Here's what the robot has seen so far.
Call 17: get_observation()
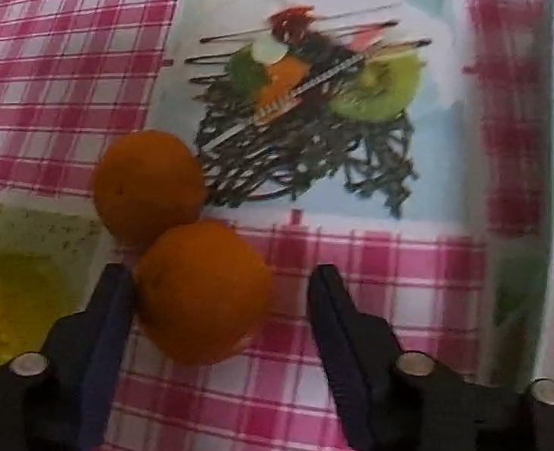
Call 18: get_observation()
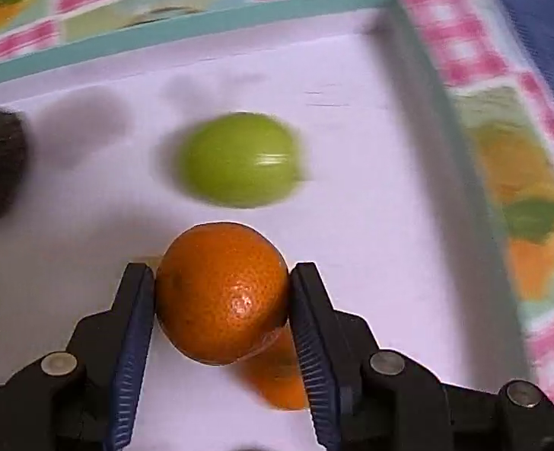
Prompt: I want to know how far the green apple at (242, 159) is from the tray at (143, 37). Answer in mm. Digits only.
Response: 95

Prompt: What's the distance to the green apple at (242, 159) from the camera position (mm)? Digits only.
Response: 173

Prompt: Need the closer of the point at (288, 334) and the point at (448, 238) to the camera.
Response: point at (288, 334)

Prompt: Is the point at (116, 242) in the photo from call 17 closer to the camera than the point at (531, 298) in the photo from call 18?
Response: Yes

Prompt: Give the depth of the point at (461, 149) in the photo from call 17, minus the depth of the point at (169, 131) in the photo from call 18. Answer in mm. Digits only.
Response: -72

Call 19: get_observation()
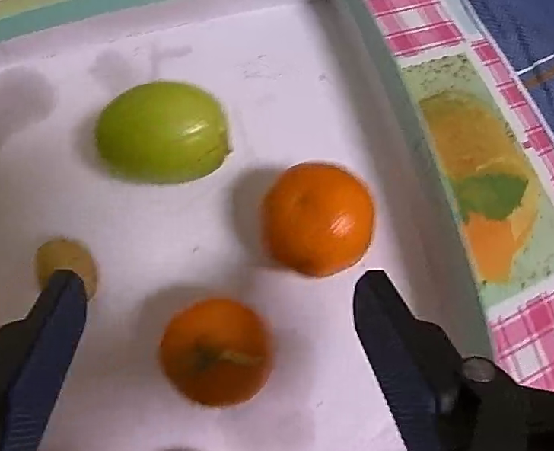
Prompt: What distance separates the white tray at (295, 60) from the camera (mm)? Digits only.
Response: 202

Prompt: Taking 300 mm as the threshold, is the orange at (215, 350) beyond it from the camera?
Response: No

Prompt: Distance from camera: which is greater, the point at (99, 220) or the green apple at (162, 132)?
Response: point at (99, 220)

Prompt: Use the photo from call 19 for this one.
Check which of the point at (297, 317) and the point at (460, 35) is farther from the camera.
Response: point at (460, 35)

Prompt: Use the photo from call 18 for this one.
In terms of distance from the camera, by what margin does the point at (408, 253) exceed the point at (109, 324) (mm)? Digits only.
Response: 102

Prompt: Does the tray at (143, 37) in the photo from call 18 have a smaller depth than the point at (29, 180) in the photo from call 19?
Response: No

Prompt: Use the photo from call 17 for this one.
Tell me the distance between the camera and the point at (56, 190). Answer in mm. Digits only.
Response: 164

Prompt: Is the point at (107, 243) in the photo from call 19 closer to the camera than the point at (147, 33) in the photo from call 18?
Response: Yes

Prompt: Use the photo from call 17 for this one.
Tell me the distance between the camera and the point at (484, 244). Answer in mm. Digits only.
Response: 135

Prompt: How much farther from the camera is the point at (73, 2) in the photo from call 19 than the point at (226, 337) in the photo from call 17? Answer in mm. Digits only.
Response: 69

